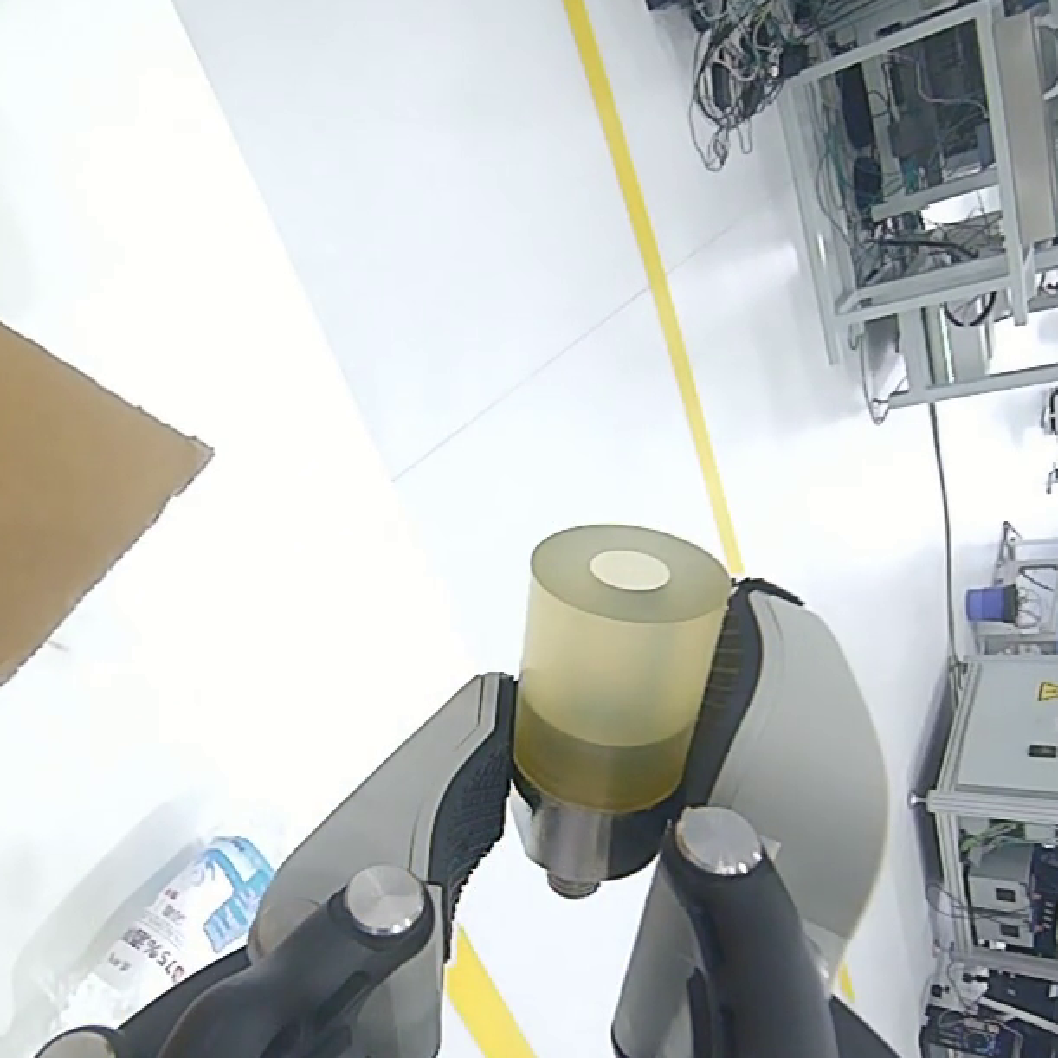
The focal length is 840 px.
Actual length of the yellowish cylinder, please. Measure in millimetres. Just the number.
Answer:
37
What's the range from the camera to the yellowish cylinder? Measure in millimetres. Just the number.
Answer:
100
Please work out how wide the yellowish cylinder is. Measure in millimetres. Just the number.
Answer:
22
